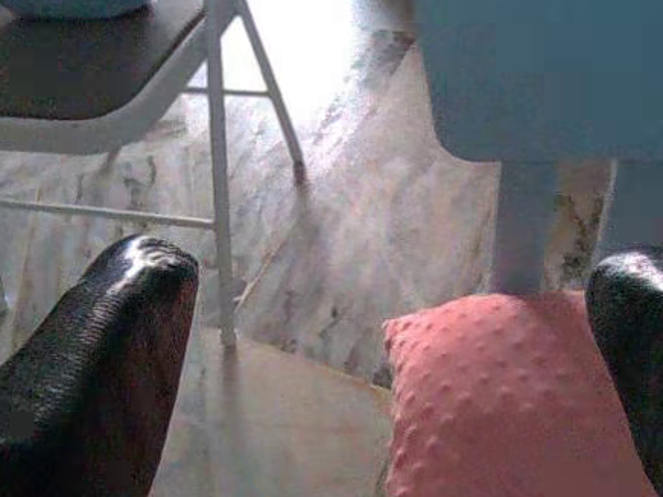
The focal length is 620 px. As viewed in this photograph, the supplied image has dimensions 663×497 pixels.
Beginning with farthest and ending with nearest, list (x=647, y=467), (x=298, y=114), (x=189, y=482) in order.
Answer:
(x=298, y=114) > (x=189, y=482) > (x=647, y=467)

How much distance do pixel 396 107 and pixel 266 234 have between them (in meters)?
0.394

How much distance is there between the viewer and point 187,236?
3.459ft

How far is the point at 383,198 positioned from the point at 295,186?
0.161 m

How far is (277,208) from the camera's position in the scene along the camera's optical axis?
1.086 m

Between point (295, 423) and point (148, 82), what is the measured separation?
0.480m

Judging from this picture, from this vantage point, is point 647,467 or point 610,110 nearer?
point 647,467

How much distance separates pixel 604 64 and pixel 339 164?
74.1 centimetres

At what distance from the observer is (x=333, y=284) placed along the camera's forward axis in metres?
0.981

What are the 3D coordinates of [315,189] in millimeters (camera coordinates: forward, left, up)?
(1108, 28, 105)

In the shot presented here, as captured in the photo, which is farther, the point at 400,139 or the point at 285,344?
the point at 400,139

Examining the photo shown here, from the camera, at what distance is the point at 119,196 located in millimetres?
1135

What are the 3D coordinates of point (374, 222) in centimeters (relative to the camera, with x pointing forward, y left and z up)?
(104.9, -7.4, 4.3)

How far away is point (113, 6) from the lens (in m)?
0.813

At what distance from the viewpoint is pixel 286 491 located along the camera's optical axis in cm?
80.5

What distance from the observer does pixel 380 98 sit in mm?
1251

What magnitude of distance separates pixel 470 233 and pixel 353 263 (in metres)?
0.201

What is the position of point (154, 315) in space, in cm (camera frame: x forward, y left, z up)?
(8.3, 2.3, -0.9)

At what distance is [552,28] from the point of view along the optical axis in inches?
16.22

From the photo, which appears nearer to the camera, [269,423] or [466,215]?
[269,423]

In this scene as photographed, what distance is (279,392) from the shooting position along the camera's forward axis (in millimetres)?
883

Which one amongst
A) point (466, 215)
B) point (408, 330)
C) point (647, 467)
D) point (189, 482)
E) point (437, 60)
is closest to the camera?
point (647, 467)

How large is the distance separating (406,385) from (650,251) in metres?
0.407
